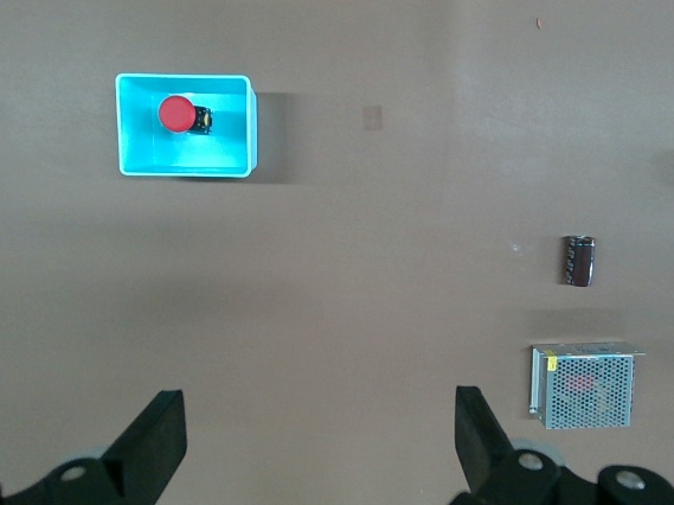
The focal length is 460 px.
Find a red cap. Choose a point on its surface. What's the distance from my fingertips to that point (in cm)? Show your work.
Where the fingertips would meet: at (323, 399), depth ≈ 16.4 cm
Red cap: at (175, 110), depth ≈ 48.5 cm
Ahead = object depth - fingertip depth = 48.5 - 16.4 = 32.1 cm
Right of the fingertips ≈ -17.6 cm
Down from the fingertips ≈ -18.4 cm
Distance = √(ahead² + right² + down²) = √(32.1² + (-17.6)² + (-18.4)²) = 41.0 cm
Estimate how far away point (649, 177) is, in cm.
57.9
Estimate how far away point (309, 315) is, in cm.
59.7
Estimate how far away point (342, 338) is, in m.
0.602
